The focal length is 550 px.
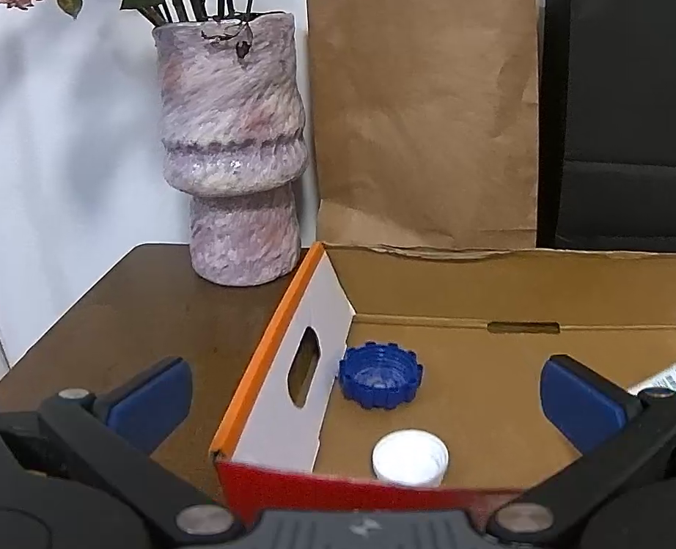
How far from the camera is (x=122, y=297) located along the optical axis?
0.493m

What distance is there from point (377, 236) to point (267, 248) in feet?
0.335

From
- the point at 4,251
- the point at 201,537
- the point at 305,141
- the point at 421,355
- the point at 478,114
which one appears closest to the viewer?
the point at 201,537

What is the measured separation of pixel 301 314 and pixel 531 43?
29.9 centimetres

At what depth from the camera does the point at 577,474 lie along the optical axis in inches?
2.77

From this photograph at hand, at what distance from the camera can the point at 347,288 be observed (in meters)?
0.430

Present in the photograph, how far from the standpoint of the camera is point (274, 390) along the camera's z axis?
28.7cm

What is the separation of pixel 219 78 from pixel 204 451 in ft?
0.906

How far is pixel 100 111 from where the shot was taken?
1.869ft

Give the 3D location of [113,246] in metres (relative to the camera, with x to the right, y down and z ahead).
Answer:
(-0.283, -0.031, 0.648)

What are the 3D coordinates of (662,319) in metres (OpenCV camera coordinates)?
(0.267, 0.043, 0.396)

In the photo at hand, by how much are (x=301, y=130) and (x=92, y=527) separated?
0.450 metres

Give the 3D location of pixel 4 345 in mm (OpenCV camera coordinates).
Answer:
(-552, 128, 783)

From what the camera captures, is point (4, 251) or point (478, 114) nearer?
point (478, 114)

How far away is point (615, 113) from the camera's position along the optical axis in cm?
37.7

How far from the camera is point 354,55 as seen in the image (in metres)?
0.455

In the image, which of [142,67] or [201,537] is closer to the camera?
[201,537]

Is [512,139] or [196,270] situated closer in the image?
[512,139]

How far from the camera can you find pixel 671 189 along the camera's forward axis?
0.393 metres

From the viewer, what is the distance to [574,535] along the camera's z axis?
0.198ft

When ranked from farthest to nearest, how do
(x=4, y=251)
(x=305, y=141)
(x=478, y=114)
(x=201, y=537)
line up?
(x=4, y=251) → (x=305, y=141) → (x=478, y=114) → (x=201, y=537)

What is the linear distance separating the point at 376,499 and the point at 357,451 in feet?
0.350

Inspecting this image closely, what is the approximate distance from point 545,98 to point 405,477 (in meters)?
0.357
